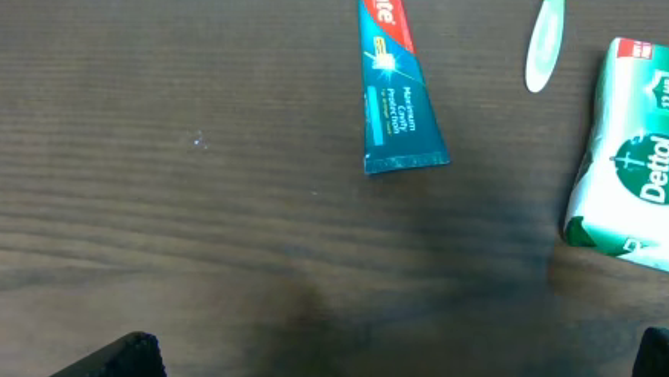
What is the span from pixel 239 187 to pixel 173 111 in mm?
56

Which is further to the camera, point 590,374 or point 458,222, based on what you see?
point 458,222

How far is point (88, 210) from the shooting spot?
22.1 cm

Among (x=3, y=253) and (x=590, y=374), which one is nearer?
(x=590, y=374)

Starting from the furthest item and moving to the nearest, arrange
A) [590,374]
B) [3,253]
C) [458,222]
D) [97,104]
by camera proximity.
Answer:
[97,104]
[3,253]
[458,222]
[590,374]

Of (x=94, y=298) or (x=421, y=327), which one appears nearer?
(x=421, y=327)

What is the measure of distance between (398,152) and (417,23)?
79 millimetres

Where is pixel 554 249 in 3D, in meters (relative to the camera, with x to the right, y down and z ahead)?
(0.082, 0.023, 0.178)

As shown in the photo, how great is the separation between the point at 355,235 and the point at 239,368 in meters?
0.063

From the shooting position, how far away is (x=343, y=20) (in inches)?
9.77

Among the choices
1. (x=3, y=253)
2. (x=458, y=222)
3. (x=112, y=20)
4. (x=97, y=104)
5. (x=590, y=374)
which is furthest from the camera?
(x=112, y=20)

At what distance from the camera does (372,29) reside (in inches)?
8.64

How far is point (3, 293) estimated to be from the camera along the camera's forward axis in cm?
21.0

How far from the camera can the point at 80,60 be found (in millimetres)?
264

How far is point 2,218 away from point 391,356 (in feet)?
0.578

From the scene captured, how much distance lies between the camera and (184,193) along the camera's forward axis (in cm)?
21.7

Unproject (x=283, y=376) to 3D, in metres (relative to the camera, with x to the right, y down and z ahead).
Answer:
(-0.017, 0.065, 0.176)

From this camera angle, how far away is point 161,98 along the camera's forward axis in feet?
0.799

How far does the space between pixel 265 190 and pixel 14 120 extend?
135 millimetres

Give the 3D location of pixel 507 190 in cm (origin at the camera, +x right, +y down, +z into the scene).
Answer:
(6.9, 0.1, 19.2)

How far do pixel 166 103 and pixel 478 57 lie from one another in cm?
14.8

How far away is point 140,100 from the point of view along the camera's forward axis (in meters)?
0.245

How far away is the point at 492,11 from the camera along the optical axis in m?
0.235
